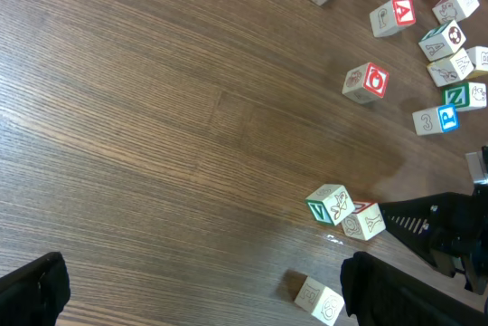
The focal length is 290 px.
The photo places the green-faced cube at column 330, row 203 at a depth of 28.5 centimetres.
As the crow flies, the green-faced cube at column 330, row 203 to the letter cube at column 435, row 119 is 18.0 centimetres.
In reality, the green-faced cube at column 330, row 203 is 3.9 centimetres wide.
